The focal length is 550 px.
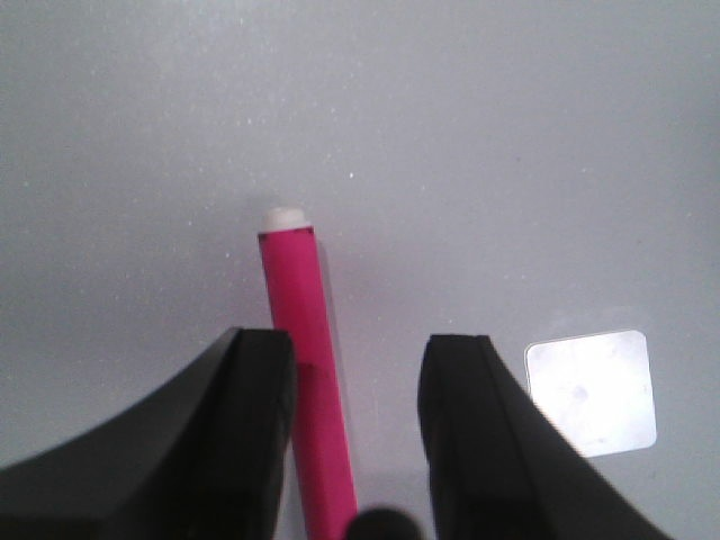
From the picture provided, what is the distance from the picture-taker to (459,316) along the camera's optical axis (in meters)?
0.161

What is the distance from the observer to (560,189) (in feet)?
0.526

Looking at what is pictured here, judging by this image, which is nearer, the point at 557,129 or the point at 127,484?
the point at 127,484

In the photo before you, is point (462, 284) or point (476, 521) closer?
point (476, 521)

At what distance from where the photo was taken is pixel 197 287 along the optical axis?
6.24 inches

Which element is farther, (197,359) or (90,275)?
(90,275)

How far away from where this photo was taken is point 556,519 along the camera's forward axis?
6.6 cm

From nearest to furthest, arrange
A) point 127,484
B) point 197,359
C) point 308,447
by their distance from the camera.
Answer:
point 127,484 → point 197,359 → point 308,447

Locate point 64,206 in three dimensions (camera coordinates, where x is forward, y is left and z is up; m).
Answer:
(0.157, 0.083, 0.011)

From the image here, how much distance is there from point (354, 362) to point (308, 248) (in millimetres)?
39

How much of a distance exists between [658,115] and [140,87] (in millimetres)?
148

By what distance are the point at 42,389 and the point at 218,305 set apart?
0.055 m

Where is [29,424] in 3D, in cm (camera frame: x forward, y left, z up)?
(15.9, 9.5, -5.1)

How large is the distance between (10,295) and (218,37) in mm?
94

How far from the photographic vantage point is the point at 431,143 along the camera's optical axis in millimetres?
159

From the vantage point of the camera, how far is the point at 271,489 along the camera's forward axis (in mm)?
80

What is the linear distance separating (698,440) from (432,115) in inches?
4.87

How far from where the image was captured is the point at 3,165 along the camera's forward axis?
15.6 cm

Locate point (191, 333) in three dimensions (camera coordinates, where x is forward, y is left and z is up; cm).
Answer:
(15.9, 4.9, -2.6)

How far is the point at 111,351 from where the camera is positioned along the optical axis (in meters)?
0.159

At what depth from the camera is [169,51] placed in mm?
156

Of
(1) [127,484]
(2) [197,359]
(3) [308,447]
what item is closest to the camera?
(1) [127,484]

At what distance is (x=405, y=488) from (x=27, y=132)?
0.486 feet
